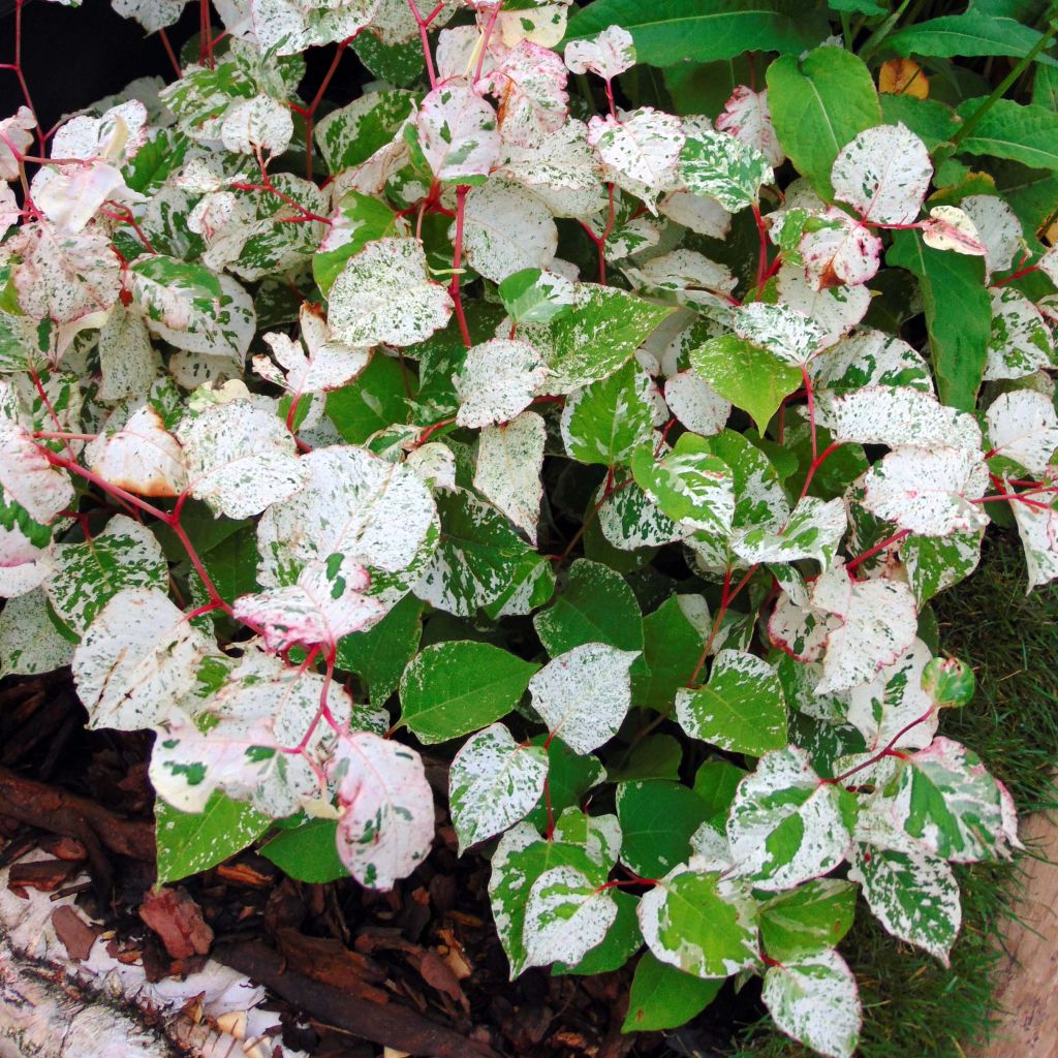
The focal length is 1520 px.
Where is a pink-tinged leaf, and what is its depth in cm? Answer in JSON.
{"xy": [380, 809], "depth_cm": 62.9}
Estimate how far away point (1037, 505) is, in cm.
73.9
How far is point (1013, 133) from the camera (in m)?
0.83
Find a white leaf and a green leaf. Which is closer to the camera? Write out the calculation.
White leaf: at (346, 516), depth ≈ 68.4 cm
Green leaf: at (950, 314), depth ≈ 81.6 cm
Compare the depths: 68.4 < 81.6
Answer: white leaf
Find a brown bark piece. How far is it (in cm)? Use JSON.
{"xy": [177, 922], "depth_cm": 83.7}
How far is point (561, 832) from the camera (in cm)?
76.2
